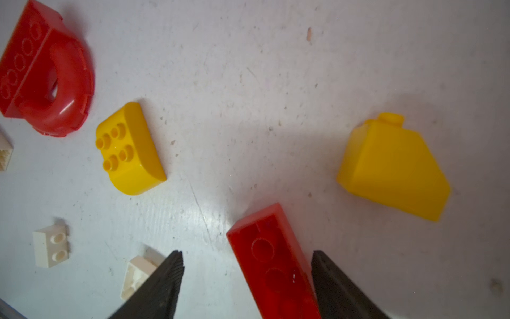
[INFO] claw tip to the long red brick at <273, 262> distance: 14mm.
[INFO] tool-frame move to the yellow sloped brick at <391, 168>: Right by 59mm, up by 52mm, forward by 1mm.
